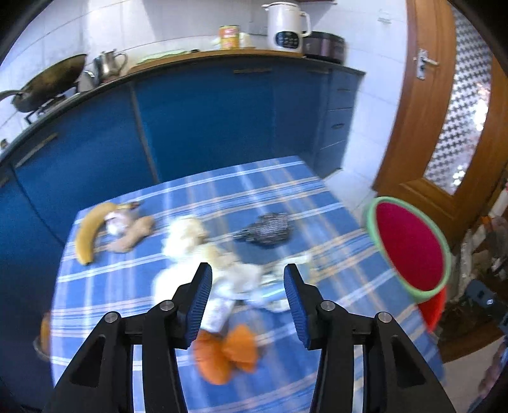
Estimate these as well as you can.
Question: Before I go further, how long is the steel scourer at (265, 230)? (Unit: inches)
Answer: 3.3 in

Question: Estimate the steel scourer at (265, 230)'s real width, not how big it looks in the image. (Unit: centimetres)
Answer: 4.4 cm

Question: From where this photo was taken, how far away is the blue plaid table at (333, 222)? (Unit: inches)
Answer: 11.8 in

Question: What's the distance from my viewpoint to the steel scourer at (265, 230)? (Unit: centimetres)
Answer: 25.4 cm

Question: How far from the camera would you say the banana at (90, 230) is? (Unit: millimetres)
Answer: 272 mm

